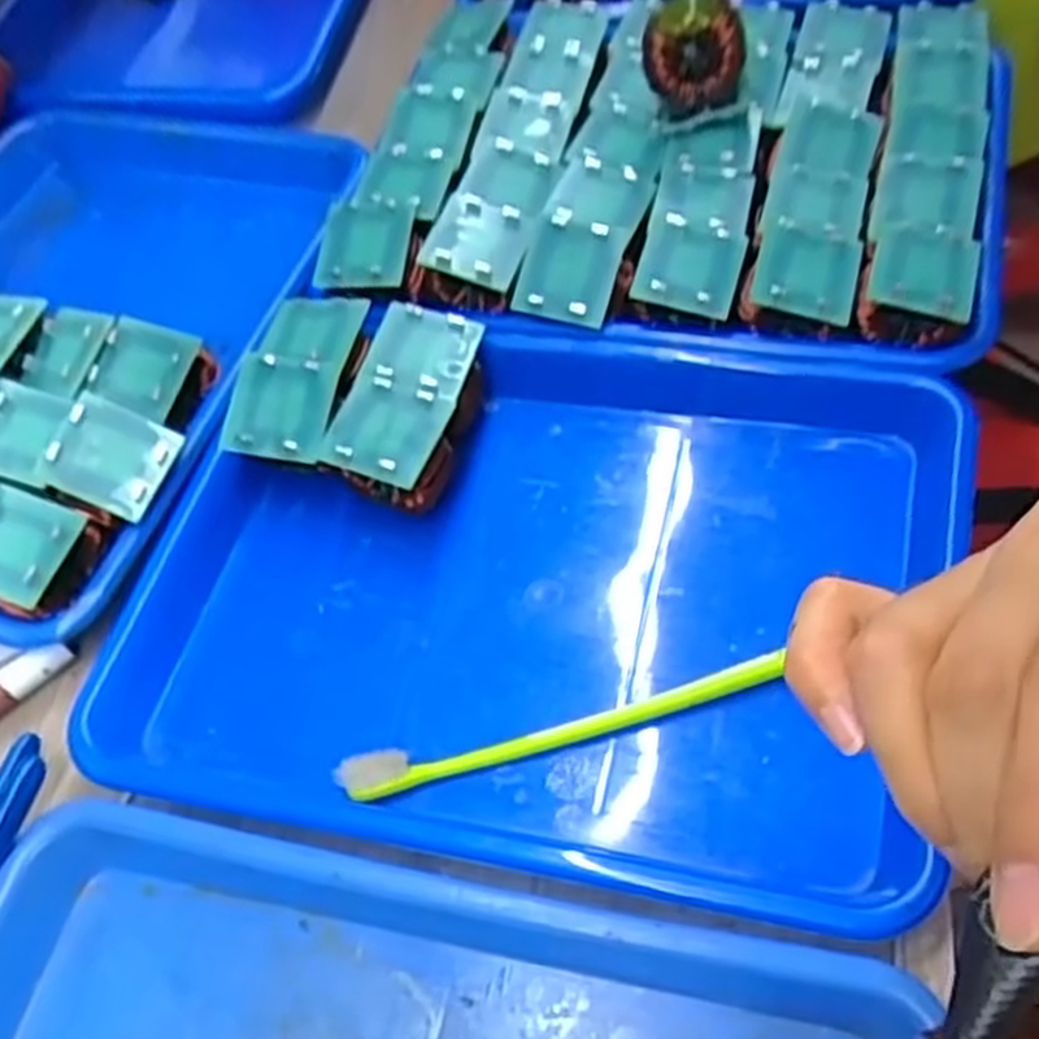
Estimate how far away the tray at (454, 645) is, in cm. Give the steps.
Opposite edges: (74, 699), (948, 875)
True size ≈ 37.1 cm
Size in the image = √((948 - 74)² + (875 - 699)²) = 892 px
Focal length ≈ 1010 px
Distance from the camera = focal length × true size / size in the image = 1010 × 37.1 / 892 = 42.0 cm
